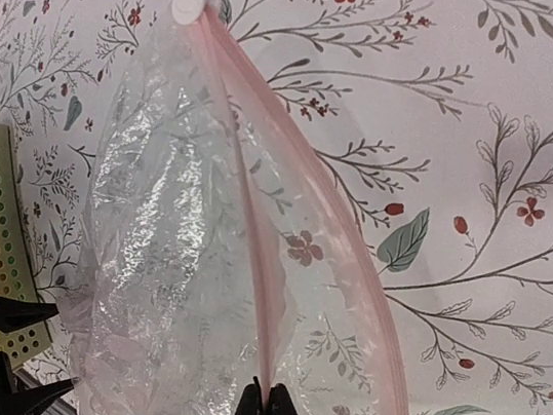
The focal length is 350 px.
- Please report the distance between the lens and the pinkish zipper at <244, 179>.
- 17.9 cm or so.
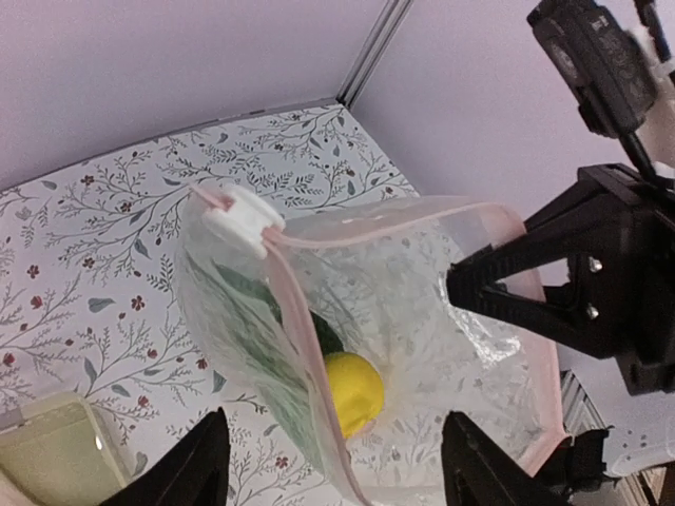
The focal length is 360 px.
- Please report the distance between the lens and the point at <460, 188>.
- 63.1 cm or so.
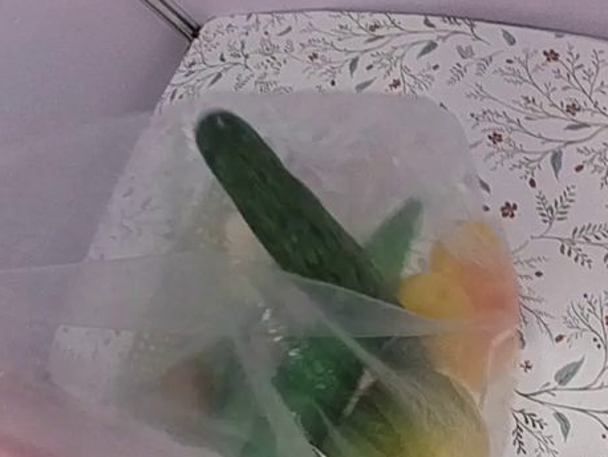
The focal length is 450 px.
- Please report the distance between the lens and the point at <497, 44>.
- 46.5 cm or so.
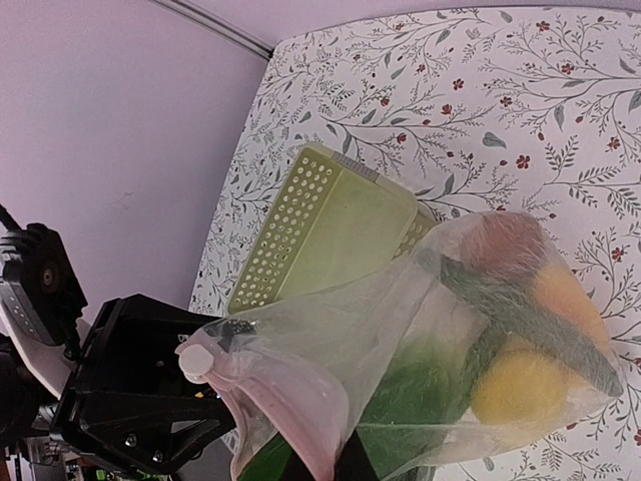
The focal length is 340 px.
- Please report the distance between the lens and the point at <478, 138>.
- 36.5 cm or so.
